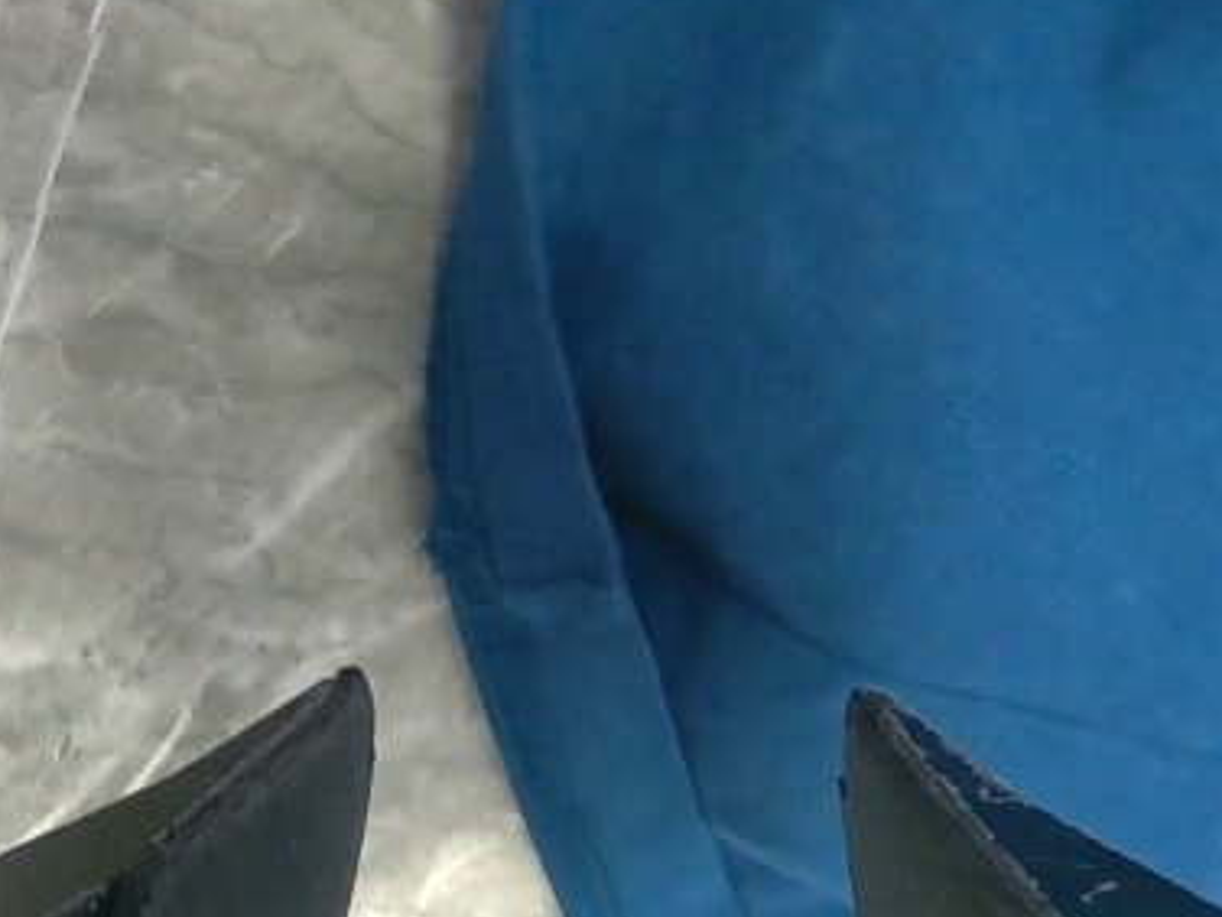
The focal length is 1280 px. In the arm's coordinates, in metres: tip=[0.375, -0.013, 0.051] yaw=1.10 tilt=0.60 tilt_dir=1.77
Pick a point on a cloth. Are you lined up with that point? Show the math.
Cloth: at (1025, 196)
Where the gripper would land, going straight down: (487, 567)
Offset right in the picture ≈ 0.082 m
Offset up in the picture ≈ 0.045 m
Picture right, in the arm's axes = (cos(yaw), sin(yaw)) = (cos(1.10), sin(1.10)) = (0.454, 0.891)
Picture up, in the arm's axes = (-sin(yaw), cos(yaw)) = (-0.891, 0.454)
Move = offset right × picture right + offset up × picture up = 0.082 × (0.454, 0.891) + 0.045 × (-0.891, 0.454) = (-0.003, 0.093) m
Goal = tip + move = (0.375, -0.013) + (-0.003, 0.093) = (0.372, 0.080) m
Distance to move = √((-0.003)² + 0.093²) = 0.093 m
Lined up (within 0.02 m)? 0.093 ≥ 0.02, so no
